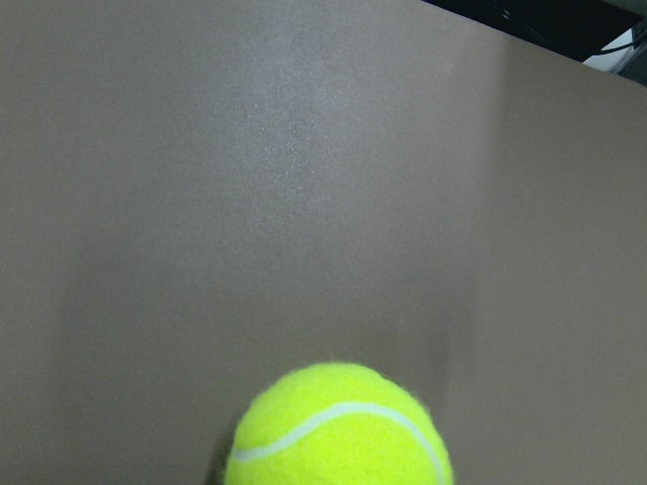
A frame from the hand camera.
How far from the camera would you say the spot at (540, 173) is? 0.23 meters
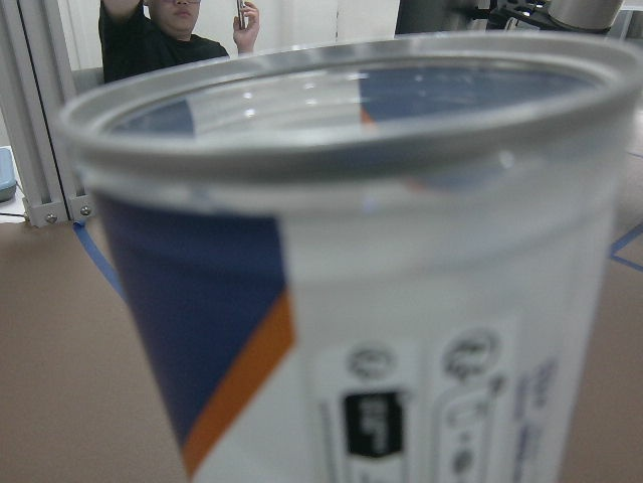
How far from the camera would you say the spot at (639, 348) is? 0.34 meters
